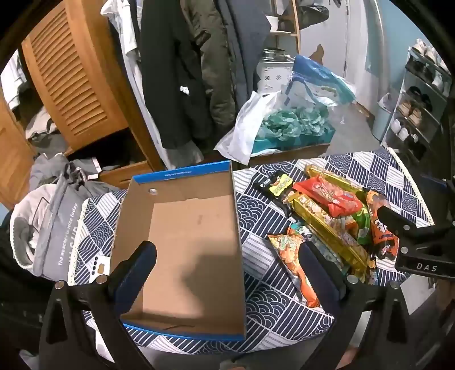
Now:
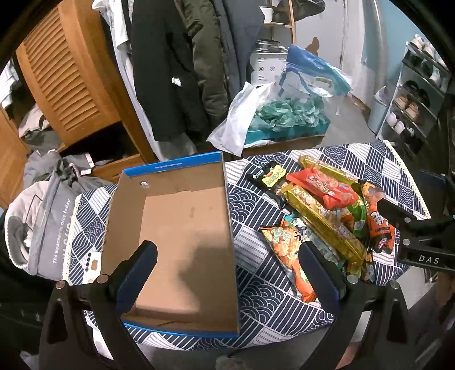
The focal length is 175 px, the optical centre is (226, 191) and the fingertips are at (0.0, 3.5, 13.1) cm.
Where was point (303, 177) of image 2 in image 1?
[309, 186]
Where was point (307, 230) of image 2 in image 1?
[313, 237]
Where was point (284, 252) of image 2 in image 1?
[291, 259]
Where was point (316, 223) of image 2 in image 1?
[321, 231]
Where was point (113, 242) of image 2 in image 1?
[122, 247]
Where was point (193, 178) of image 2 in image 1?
[201, 186]
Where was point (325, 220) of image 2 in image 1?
[330, 228]
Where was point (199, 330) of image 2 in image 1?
[205, 333]
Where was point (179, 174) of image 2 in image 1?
[188, 182]
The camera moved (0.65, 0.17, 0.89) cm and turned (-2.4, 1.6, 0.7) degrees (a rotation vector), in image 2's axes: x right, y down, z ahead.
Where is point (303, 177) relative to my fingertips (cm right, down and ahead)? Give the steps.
Match in image 1: (309, 186)
Lens distortion: small
Corrected for the turn = (309, 186) rotated by (2.4, -1.6, -0.7) degrees = (303, 178)
Parallax in y = 178 - 177 = 1 px, too small to triangulate
Depth ≈ 33.7 cm
Right of the camera ≈ 16.0 cm
Down from the camera ≈ -3.0 cm
Offset = (right, down, depth) - fingertips = (16.0, -3.0, 33.7) - (0.0, 3.5, 13.1) = (16.0, -6.5, 20.6) cm
Between the fingers? no
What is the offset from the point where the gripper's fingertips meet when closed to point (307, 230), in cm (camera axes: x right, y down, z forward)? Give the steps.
Match in image 1: (313, 237)
Lens distortion: too large to triangulate
Depth ≈ 30.2 cm
Right of the camera ≈ 15.5 cm
Down from the camera ≈ 7.4 cm
Offset = (right, down, depth) - fingertips = (15.5, 7.4, 30.2) - (0.0, 3.5, 13.1) = (15.5, 3.9, 17.1) cm
Between the fingers? no
